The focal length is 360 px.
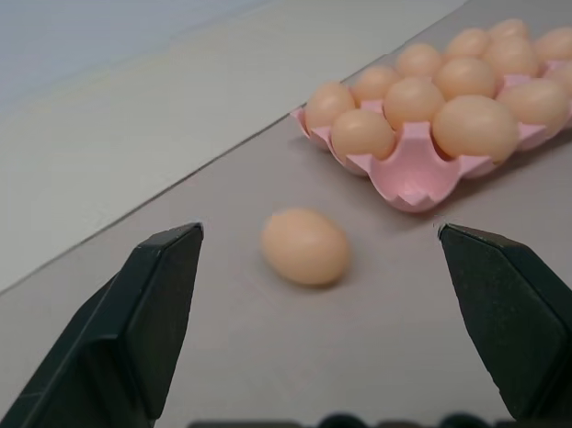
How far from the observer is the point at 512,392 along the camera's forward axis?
0.072 metres

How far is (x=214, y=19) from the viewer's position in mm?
650

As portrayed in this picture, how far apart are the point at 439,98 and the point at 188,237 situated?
0.217 meters

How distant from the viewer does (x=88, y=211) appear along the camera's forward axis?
0.894ft

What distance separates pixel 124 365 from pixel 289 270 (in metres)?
0.125

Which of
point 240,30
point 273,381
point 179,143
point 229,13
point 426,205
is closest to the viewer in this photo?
point 273,381

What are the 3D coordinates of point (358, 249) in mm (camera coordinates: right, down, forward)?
(41, 20, 208)

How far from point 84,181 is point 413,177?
10.42 inches

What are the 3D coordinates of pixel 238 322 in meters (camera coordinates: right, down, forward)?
(-0.024, 0.055, 0.182)

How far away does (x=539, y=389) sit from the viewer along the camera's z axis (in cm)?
6.4

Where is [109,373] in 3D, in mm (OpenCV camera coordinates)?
(-30, 27, 60)

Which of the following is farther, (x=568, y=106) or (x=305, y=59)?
(x=305, y=59)

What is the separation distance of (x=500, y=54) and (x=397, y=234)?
17.1cm

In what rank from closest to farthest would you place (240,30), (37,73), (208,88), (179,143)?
(179,143) < (208,88) < (37,73) < (240,30)

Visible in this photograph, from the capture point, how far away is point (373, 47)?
43.3 centimetres

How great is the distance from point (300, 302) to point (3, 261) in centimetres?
21.0

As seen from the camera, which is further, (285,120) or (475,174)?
(285,120)

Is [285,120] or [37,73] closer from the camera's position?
[285,120]

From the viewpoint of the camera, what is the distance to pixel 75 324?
2.41 inches

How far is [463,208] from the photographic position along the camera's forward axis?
0.222 m

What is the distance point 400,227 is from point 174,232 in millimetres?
160

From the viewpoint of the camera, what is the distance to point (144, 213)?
0.261 m

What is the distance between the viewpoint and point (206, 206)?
25.7cm
